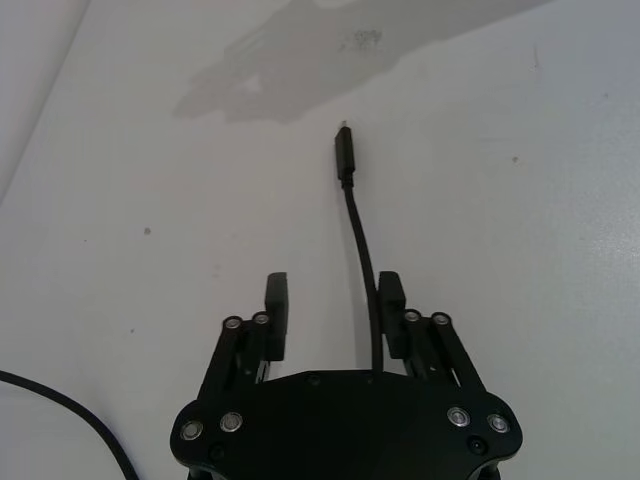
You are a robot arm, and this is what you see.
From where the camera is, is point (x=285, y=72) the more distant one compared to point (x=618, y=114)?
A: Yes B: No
A

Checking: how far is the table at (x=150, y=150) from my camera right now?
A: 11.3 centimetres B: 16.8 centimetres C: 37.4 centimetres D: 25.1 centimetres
D

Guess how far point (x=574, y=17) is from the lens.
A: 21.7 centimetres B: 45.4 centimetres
A

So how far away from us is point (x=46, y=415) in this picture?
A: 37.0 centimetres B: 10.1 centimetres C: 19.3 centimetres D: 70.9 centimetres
C

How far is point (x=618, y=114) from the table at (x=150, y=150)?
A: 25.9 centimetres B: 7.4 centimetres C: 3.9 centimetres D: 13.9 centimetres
A

